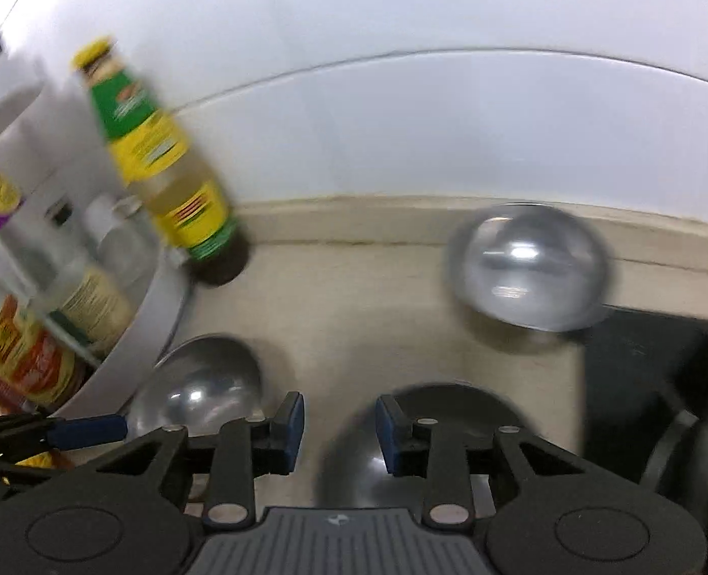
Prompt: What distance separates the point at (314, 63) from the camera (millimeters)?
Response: Approximately 246 millimeters

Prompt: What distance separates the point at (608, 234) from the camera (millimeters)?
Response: Approximately 257 millimeters

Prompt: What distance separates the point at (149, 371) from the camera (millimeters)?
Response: Approximately 291 millimeters

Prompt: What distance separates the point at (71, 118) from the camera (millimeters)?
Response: Approximately 334 millimeters

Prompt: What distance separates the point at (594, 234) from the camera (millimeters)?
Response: Approximately 217 millimeters

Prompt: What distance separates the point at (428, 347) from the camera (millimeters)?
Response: Approximately 263 millimeters

